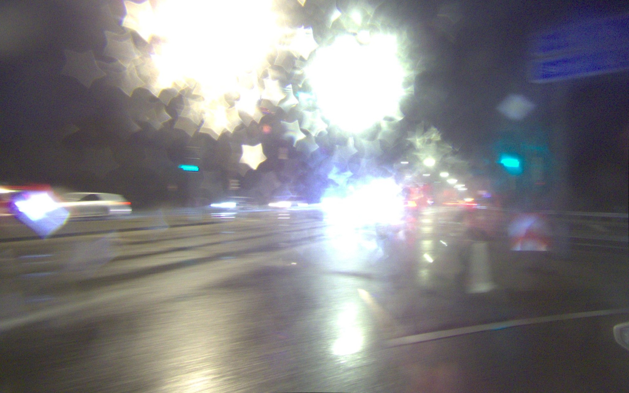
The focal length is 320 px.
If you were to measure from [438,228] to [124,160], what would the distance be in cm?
3748

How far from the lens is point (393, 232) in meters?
13.1

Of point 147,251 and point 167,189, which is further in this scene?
point 167,189

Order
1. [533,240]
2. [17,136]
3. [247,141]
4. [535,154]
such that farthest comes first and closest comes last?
[247,141], [17,136], [535,154], [533,240]

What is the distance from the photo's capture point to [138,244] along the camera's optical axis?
8274mm

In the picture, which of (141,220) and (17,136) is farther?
(17,136)

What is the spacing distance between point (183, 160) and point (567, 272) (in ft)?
47.4

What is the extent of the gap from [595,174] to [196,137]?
48.6ft

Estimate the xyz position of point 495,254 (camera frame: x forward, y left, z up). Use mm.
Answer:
(8046, -4455, -1348)

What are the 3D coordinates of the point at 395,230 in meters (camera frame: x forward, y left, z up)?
(14.34, -3.51, -1.34)

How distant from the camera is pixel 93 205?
16684 millimetres

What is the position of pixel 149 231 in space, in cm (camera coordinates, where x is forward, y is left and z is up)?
(1093, 566, -105)

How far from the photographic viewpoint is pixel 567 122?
25.9 feet

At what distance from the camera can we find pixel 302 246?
29.3 ft

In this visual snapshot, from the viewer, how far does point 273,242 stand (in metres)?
9.67

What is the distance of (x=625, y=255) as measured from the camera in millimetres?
8587

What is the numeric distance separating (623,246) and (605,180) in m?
5.25

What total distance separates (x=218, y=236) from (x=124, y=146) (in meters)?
35.7

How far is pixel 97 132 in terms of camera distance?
34.6 m

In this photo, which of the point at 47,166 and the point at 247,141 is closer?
the point at 47,166

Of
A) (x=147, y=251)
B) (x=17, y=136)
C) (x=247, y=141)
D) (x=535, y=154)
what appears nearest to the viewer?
(x=147, y=251)

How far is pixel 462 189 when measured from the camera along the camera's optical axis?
4492 centimetres

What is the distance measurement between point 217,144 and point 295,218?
41.9 metres
